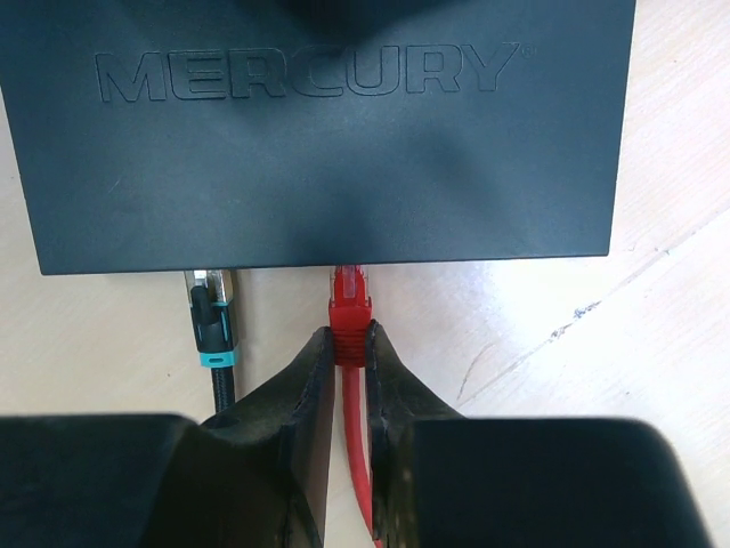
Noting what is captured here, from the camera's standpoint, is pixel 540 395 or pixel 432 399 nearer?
pixel 432 399

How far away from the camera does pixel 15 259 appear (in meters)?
0.148

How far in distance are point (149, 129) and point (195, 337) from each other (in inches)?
2.49

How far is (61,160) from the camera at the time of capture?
0.380ft

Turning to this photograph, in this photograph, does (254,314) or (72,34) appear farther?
(254,314)

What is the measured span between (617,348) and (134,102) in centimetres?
17.1

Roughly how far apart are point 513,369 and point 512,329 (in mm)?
15

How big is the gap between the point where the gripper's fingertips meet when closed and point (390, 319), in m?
0.016

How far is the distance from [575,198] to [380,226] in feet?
0.175

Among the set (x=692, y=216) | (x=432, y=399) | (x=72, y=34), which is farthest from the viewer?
(x=692, y=216)

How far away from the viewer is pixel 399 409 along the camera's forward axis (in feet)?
0.262

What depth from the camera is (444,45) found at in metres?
0.111

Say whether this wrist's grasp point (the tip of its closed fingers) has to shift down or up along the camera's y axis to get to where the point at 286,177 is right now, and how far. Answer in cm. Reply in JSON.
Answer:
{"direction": "up", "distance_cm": 4.5}

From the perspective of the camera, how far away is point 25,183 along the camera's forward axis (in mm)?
117

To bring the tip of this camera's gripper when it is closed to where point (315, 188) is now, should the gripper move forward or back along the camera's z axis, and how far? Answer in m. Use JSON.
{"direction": "back", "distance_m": 0.030}

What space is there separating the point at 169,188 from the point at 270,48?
1.74 inches

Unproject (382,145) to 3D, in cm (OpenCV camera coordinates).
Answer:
(0.4, -3.4, 11.6)

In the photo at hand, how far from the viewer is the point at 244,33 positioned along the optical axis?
0.109 meters

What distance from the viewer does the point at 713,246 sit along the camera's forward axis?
152 millimetres

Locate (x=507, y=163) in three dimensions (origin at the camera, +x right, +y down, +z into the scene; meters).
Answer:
(0.037, -0.030, 0.118)

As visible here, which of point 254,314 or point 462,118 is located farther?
point 254,314

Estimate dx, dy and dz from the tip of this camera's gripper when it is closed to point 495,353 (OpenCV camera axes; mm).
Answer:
(51, 8, 11)

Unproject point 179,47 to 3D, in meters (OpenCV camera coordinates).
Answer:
(-0.046, -0.056, 0.110)

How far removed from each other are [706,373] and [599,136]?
0.106 meters

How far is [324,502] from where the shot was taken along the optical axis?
0.356ft

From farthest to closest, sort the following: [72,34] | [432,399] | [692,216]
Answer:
[692,216] → [72,34] → [432,399]

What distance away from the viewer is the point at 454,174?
118 millimetres
